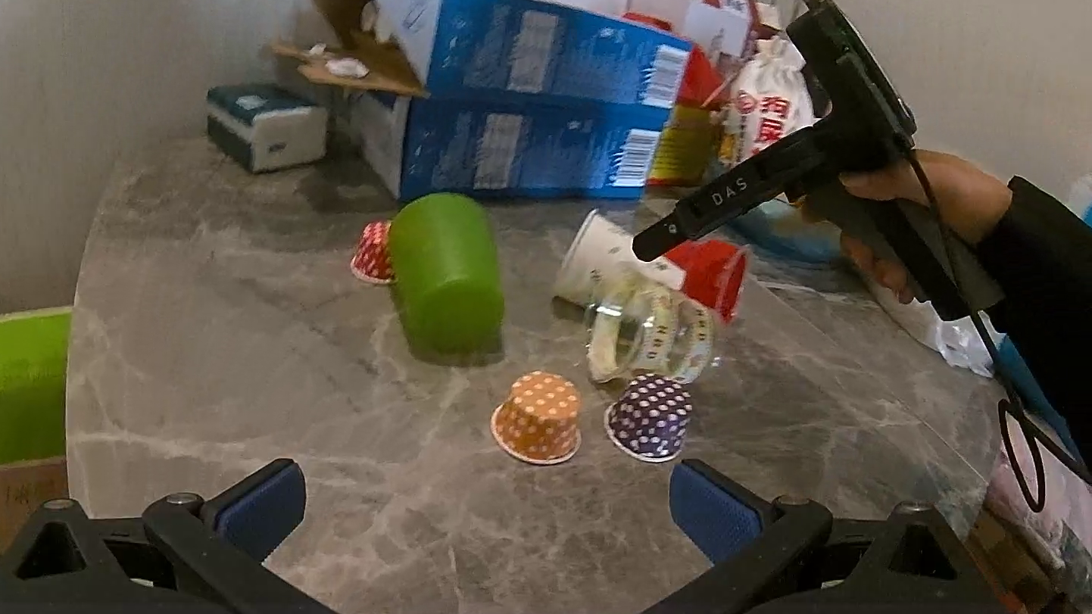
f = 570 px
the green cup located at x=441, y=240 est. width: 62 mm
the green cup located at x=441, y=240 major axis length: 102 mm
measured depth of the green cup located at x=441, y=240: 334 mm
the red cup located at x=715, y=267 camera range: 378 mm
